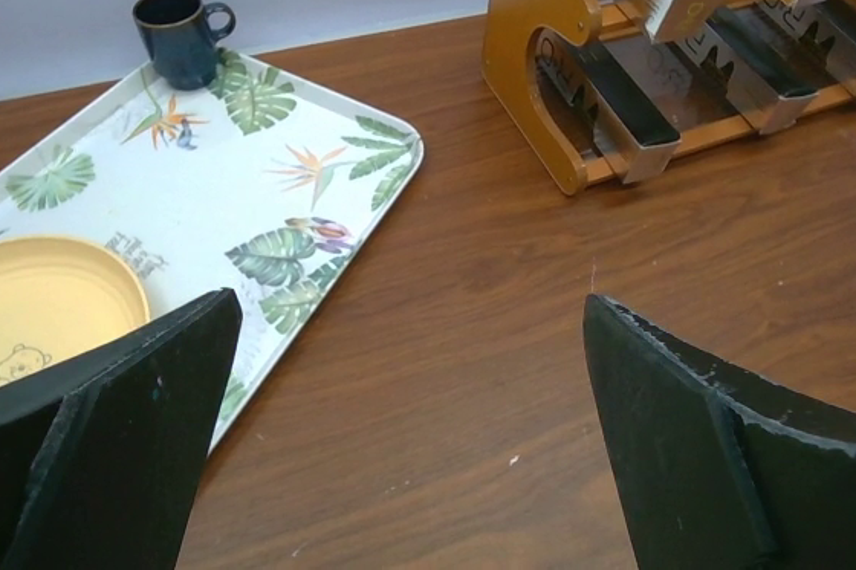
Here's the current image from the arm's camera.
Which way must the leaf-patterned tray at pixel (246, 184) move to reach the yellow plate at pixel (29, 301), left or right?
Left.
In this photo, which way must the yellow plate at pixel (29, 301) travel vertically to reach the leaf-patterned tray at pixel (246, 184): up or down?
Up.
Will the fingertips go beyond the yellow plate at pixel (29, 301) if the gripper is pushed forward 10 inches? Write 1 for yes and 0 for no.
1
